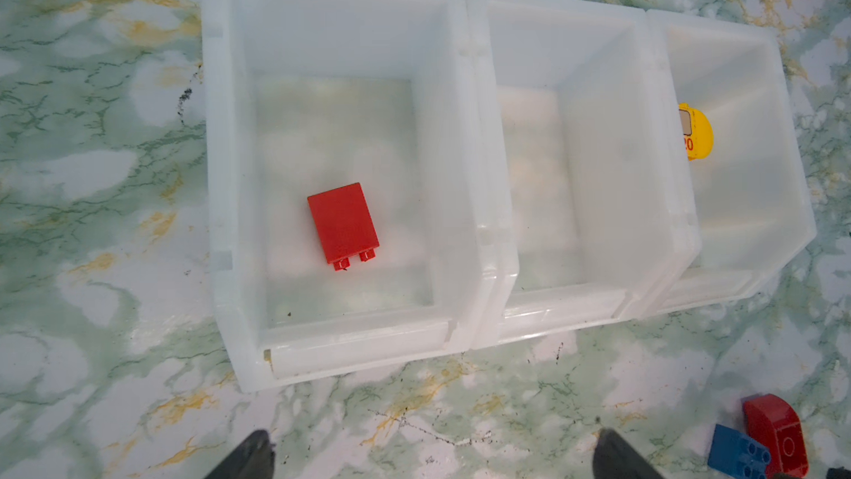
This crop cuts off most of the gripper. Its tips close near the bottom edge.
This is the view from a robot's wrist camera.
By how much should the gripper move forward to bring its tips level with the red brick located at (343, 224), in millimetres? 137
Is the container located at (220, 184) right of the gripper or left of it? left
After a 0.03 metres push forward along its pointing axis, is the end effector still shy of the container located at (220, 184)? Yes
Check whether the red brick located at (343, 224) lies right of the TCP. No
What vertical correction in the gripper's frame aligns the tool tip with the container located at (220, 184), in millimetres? up by 38
